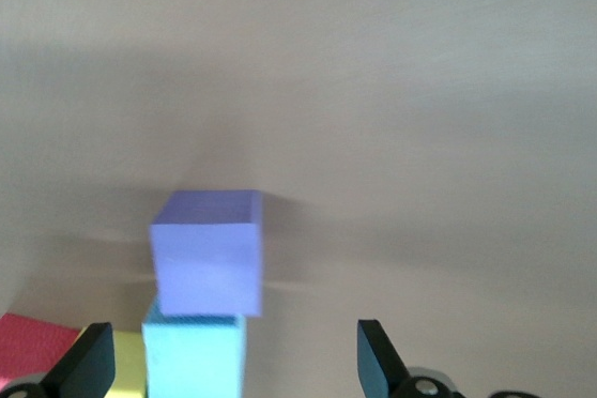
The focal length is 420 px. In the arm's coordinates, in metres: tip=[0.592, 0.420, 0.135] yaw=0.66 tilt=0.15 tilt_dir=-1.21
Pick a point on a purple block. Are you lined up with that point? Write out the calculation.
Purple block: at (209, 253)
Where the gripper would land: (248, 254)
Gap right in the picture ≈ -0.021 m
Gap up in the picture ≈ 0.001 m
Picture right, in the arm's axes = (cos(yaw), sin(yaw)) = (cos(0.66), sin(0.66)) = (0.790, 0.613)
Picture up, in the arm's axes = (-sin(yaw), cos(yaw)) = (-0.613, 0.790)
Move = gap right × picture right + gap up × picture up = -0.021 × (0.790, 0.613) + 0.001 × (-0.613, 0.790) = (-0.017, -0.012) m
Goal = tip + move = (0.592, 0.420) + (-0.017, -0.012) = (0.575, 0.408) m
Length of the move = √((-0.017)² + (-0.012)²) = 0.021 m
Lined up (within 0.02 m)? 0.021 ≥ 0.02, so no
